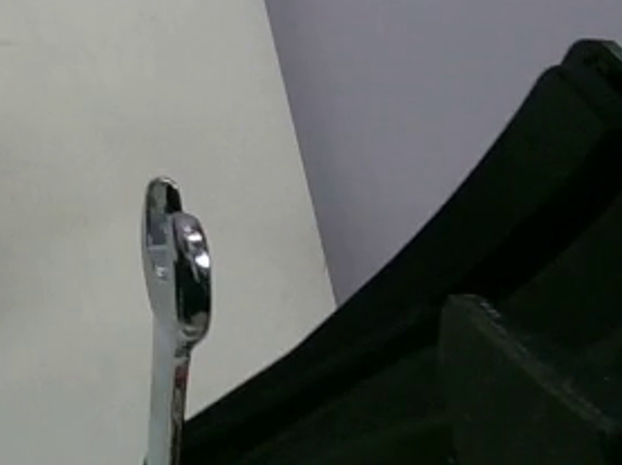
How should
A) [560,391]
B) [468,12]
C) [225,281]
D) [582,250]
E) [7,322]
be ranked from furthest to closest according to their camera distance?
[468,12]
[225,281]
[7,322]
[582,250]
[560,391]

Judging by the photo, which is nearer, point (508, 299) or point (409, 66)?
point (508, 299)

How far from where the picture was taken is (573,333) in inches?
6.17

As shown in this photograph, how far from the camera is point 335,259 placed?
82.3 centimetres

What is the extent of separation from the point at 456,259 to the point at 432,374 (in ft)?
0.074

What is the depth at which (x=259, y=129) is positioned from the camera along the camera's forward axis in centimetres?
70.9

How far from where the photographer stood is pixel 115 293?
1.494 ft

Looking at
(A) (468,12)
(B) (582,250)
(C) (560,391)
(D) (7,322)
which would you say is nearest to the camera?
(C) (560,391)

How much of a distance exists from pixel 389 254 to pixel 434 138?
0.113m

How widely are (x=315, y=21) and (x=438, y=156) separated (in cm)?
16.8

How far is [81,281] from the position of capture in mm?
428

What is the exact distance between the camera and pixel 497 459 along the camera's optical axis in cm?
12.2

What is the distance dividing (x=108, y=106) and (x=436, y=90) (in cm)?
37.9

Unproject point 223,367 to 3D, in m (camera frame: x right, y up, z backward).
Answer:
(-0.057, -0.086, -0.561)

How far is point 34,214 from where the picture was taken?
1.317 ft

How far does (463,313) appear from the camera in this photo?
13.9 centimetres

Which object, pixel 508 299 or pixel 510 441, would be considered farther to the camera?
pixel 508 299

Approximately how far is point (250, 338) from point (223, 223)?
81 mm

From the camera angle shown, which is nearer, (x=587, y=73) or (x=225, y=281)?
(x=587, y=73)

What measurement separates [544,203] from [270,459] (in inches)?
2.82

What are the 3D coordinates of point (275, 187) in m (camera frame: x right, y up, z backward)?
(-0.030, 0.037, -0.716)

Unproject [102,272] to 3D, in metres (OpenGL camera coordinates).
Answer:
(-0.108, -0.021, -0.447)

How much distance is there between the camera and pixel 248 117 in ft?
2.251
